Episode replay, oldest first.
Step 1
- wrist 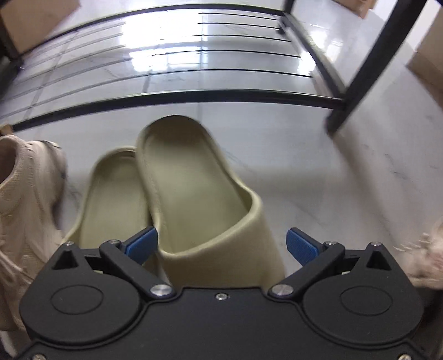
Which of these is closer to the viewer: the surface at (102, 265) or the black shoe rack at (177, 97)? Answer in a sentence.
When the surface at (102, 265) and the black shoe rack at (177, 97) are compared by distance to the camera, the closer is the surface at (102, 265).
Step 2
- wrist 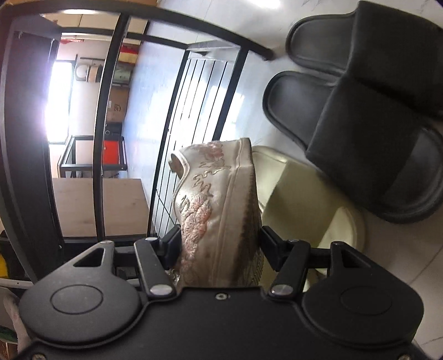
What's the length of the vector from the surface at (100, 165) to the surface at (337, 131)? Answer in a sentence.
The Euclidean distance from the surface at (100, 165) to the surface at (337, 131) measures 34cm.
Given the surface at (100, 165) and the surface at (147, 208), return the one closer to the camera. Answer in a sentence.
Out of the surface at (100, 165) and the surface at (147, 208), closest to the camera is the surface at (100, 165).
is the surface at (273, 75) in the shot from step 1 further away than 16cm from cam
Yes
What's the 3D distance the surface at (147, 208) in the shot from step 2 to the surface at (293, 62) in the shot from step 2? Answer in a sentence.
The distance separating the surface at (147, 208) in the shot from step 2 and the surface at (293, 62) in the shot from step 2 is roughly 96cm.
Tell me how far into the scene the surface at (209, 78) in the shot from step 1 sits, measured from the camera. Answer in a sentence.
The distance from the camera to the surface at (209, 78) in the shot from step 1 is 29cm.
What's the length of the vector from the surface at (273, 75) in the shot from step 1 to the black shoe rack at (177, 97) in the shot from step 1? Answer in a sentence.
The surface at (273, 75) in the shot from step 1 and the black shoe rack at (177, 97) in the shot from step 1 are 19cm apart.
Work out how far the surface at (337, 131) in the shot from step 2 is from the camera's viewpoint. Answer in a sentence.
The picture puts the surface at (337, 131) in the shot from step 2 at a depth of 17cm.
